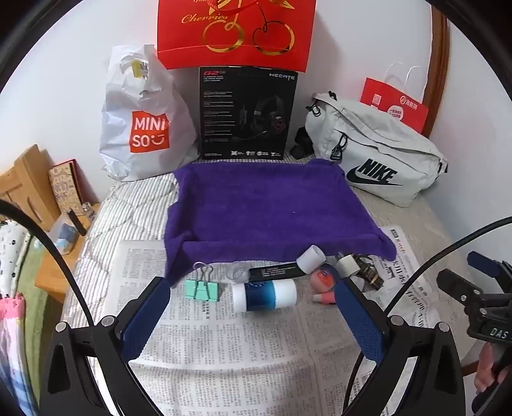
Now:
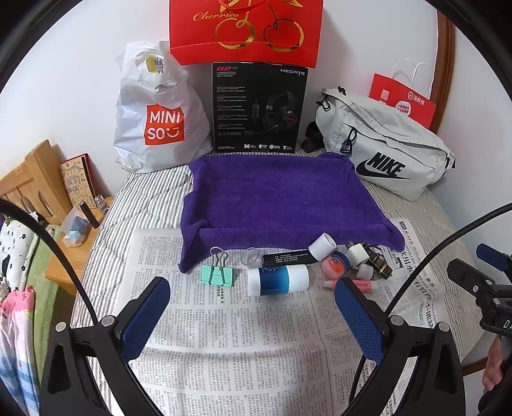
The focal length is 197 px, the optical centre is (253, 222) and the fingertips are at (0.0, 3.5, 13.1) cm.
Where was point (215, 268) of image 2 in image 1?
[199, 283]
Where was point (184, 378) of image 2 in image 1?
[172, 394]
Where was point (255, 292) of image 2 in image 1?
[241, 308]
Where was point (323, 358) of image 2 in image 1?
[312, 374]
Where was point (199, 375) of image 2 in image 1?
[187, 392]
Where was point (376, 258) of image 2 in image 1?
[367, 268]
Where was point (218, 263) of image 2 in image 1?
[203, 278]
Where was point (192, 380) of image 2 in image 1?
[180, 396]
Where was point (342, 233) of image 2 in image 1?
[333, 243]
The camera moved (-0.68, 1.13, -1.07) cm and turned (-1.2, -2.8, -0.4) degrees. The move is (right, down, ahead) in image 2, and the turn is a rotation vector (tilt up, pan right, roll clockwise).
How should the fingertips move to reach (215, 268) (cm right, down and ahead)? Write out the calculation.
Match in image 1: (199, 283)
Lens distortion: small
With the camera's turn undone = (199, 283) rotated by (1.2, 2.8, 0.4) degrees = (209, 277)
Disparity in y = 277 - 268 = 9 px, too small to triangulate
Depth by eye ~ 24.7 cm
Right of the camera ~ -4.9 cm
Down from the camera ~ 6.0 cm
From the fingertips = (right, down, depth) - fingertips = (-4.9, 6.0, 24.7) - (0.0, 3.5, 13.1) = (-4.9, 2.5, 11.6) cm
If I closed now, would that point be between the fingertips? no
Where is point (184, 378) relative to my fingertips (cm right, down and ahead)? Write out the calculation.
Match in image 1: (172, 394)
Lens distortion: too large to triangulate
Depth by eye ~ 15.7 cm
Right of the camera ~ -7.6 cm
Down from the camera ~ 17.4 cm
From the fingertips = (right, down, depth) - fingertips = (-7.6, 17.4, 15.7) - (0.0, 3.5, 13.1) = (-7.6, 13.9, 2.6) cm
If I closed now, would that point be between the fingertips? no
